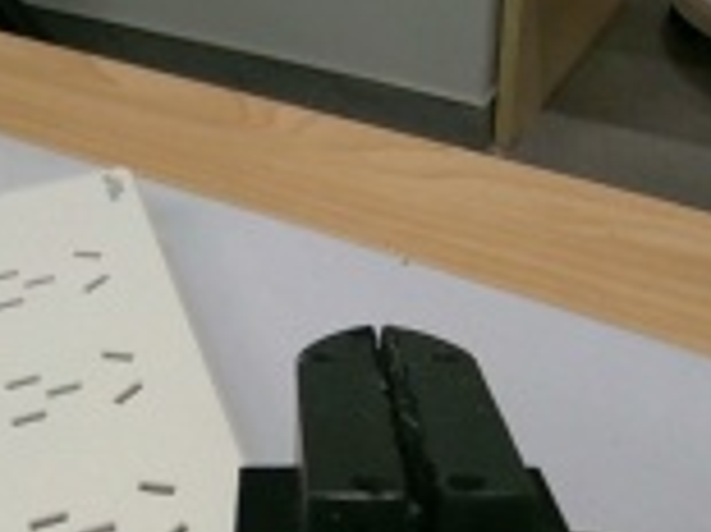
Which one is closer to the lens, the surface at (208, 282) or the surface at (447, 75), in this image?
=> surface at (208, 282)
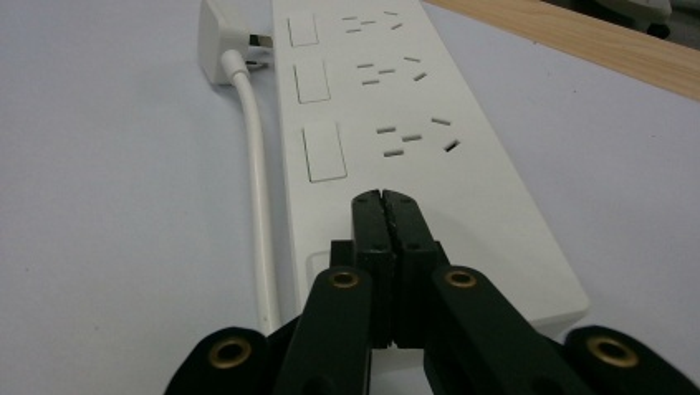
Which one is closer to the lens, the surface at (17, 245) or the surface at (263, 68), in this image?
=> surface at (17, 245)
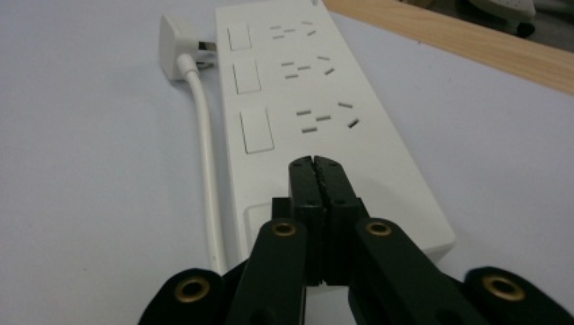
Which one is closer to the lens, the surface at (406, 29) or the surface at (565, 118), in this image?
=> surface at (565, 118)
